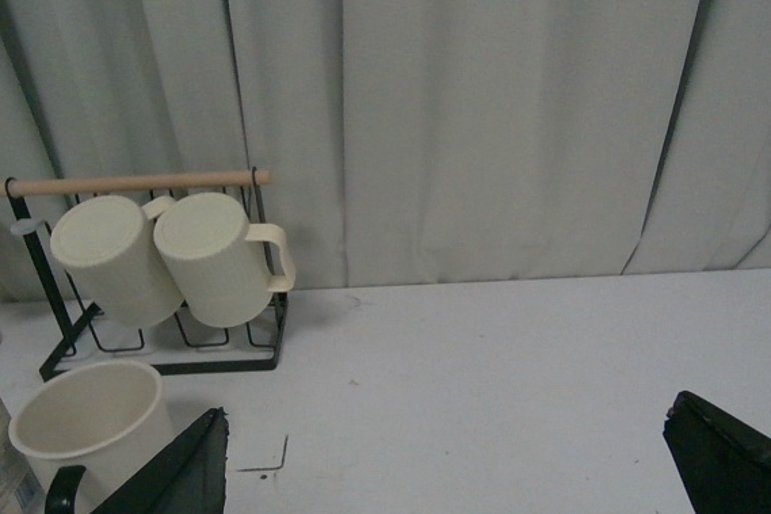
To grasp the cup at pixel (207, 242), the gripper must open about 94 mm.
